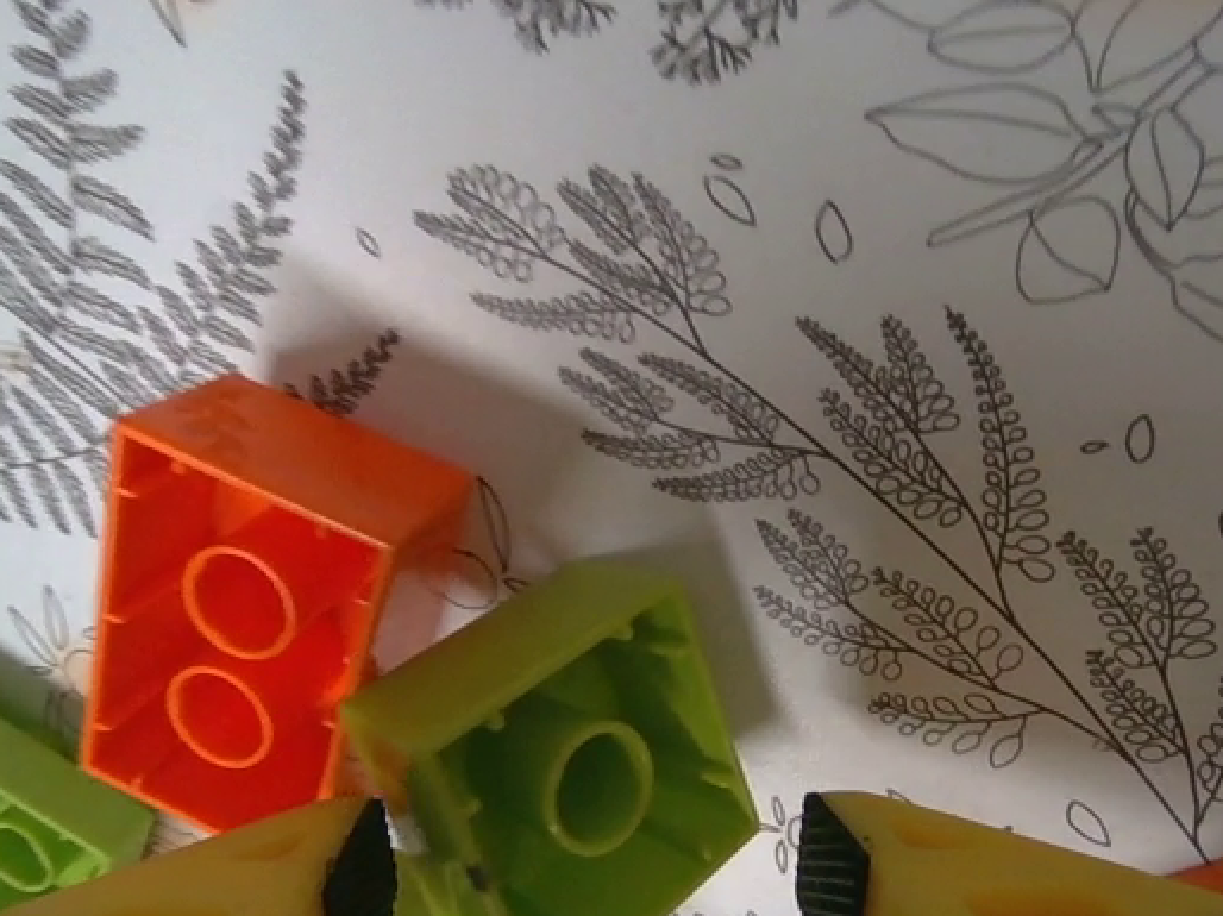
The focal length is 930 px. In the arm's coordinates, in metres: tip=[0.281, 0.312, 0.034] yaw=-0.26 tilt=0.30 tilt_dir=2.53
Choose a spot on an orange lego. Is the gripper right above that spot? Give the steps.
Orange lego: pixel (260, 603)
Spot straight below the gripper: (596, 838)
Error right in the picture ≈ -0.037 m
Error up in the picture ≈ 0.020 m
Picture right, in the arm's axes = (cos(yaw), sin(yaw)) = (cos(-0.26), sin(-0.26)) = (0.966, -0.257)
Picture up, in the arm's axes = (-sin(yaw), cos(yaw)) = (0.257, 0.966)
Move = error right · picture right + error up · picture up = -0.037 · (0.966, -0.257) + 0.020 · (0.257, 0.966) = (-0.031, 0.029) m
Target = tip + move = (0.281, 0.312) + (-0.031, 0.029) = (0.250, 0.341) m
Length of the move = √((-0.031)² + 0.029²) = 0.042 m
Lined up (within 0.02 m)? 0.042 ≥ 0.02, so no
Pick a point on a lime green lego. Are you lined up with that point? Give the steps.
Lime green lego: pixel (555, 783)
Spot straight below the gripper: (596, 838)
Error right in the picture ≈ -0.002 m
Error up in the picture ≈ 0.009 m
Picture right, in the arm's axes = (cos(yaw), sin(yaw)) = (cos(-0.26), sin(-0.26)) = (0.966, -0.257)
Picture up, in the arm's axes = (-sin(yaw), cos(yaw)) = (0.257, 0.966)
Move = error right · picture right + error up · picture up = -0.002 · (0.966, -0.257) + 0.009 · (0.257, 0.966) = (0.000, 0.009) m
Target = tip + move = (0.281, 0.312) + (0.000, 0.009) = (0.281, 0.321) m
Length of the move = √(0.000² + 0.009²) = 0.009 m
Lined up (within 0.02 m)? 0.009 < 0.02, so yes
